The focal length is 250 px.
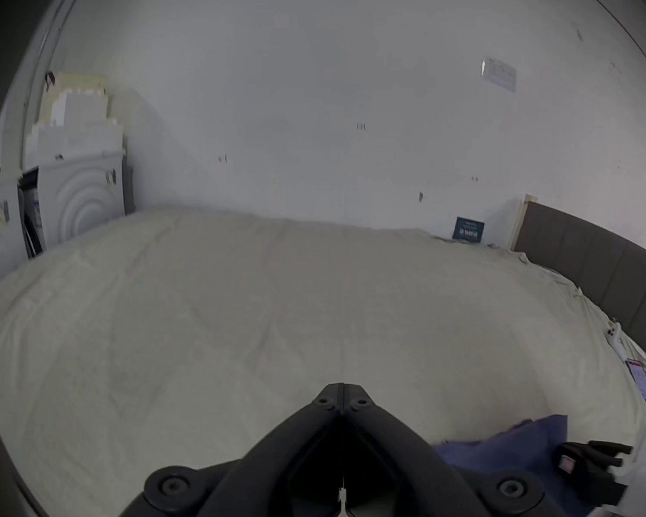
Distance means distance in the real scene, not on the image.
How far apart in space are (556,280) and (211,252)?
1201mm

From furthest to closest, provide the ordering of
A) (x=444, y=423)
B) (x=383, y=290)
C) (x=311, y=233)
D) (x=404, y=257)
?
(x=311, y=233), (x=404, y=257), (x=383, y=290), (x=444, y=423)

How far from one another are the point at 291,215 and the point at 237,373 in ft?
3.138

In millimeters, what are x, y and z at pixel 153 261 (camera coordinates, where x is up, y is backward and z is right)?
(1, -540, -436)

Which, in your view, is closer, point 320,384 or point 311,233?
point 320,384

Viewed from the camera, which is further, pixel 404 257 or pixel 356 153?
pixel 356 153

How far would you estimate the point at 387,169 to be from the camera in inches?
42.06

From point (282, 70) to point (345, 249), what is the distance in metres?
0.900

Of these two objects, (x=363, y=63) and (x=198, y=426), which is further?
(x=363, y=63)

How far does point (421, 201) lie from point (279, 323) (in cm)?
97.9

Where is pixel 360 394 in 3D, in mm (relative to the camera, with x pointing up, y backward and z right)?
(-58, -93, 15)

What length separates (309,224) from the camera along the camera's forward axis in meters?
0.994

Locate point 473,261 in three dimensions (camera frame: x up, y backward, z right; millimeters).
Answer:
(-4, -778, 539)

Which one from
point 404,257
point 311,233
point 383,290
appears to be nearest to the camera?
point 383,290

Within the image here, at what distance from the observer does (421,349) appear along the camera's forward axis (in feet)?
1.182

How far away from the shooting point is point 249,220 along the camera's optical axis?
986 mm

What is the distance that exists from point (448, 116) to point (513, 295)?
34.52 inches

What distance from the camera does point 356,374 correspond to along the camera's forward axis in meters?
0.309

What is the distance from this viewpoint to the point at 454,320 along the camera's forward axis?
0.441 meters

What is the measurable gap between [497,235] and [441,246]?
516 millimetres

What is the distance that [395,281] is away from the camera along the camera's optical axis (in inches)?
22.70

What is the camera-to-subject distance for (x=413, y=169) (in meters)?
1.057

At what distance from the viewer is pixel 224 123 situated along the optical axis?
1.029 m
